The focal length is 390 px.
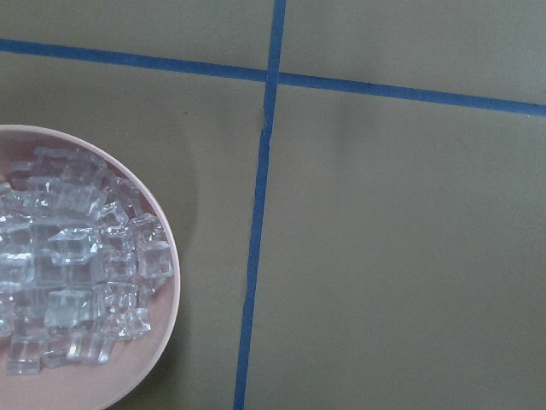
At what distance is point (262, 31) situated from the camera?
34.1 centimetres

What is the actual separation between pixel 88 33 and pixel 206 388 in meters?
0.334

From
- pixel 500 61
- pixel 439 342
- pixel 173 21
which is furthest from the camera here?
pixel 439 342

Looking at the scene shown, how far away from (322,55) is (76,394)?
335mm

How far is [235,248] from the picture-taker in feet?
1.187

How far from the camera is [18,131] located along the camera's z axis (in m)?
0.246

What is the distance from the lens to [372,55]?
1.151 feet

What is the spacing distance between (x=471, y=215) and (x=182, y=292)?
281 mm

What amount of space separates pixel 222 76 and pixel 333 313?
0.791 feet

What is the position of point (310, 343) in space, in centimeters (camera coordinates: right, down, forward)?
(3.5, 13.4, 37.9)

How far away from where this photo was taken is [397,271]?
1.236 ft

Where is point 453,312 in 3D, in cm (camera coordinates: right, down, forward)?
(17.6, 10.6, 38.6)

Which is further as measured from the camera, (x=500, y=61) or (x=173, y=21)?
(x=500, y=61)

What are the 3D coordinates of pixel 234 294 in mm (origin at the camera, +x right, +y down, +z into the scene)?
(-37, 84, 367)

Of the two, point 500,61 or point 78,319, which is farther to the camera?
point 500,61

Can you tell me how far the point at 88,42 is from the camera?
0.331 metres

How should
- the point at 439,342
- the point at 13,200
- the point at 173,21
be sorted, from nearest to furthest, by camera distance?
the point at 13,200 → the point at 173,21 → the point at 439,342

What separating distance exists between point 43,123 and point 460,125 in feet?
1.215

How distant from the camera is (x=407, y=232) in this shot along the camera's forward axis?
1.224 feet

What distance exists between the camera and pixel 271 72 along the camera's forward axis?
0.346 metres

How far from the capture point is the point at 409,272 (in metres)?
0.378

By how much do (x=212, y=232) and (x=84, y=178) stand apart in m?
0.118

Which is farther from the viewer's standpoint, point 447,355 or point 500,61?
point 447,355
